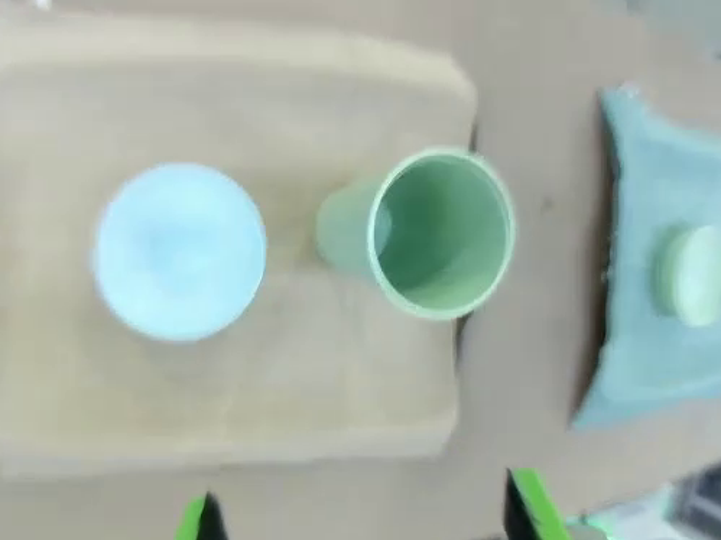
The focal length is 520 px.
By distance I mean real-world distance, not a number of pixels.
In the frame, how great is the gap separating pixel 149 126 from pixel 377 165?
0.186m

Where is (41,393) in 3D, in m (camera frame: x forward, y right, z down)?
(0.332, -0.237, 0.089)

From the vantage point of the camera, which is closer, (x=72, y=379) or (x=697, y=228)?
(x=72, y=379)

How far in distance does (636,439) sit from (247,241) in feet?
2.125

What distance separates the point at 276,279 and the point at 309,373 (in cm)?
8.4

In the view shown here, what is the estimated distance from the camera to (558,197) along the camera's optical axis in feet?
1.800

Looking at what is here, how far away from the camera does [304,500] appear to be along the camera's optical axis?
0.455 metres

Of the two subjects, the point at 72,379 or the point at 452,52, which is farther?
the point at 452,52

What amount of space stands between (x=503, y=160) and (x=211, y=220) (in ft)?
0.993

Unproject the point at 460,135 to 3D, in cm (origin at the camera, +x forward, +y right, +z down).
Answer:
(47.1, 9.3, -12.5)

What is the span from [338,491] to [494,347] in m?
0.217

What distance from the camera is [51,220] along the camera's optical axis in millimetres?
333

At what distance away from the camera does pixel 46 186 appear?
0.328 metres

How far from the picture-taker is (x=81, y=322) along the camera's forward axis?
0.345 metres

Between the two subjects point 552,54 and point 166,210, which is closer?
point 166,210

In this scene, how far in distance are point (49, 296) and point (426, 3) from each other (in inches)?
16.33

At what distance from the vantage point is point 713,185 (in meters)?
0.586

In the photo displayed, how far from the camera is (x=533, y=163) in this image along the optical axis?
53.0 centimetres

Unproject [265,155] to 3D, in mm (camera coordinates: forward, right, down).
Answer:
(392, -72, -89)

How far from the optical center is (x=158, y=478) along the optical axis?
1.286ft

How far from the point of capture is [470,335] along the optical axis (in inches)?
20.41
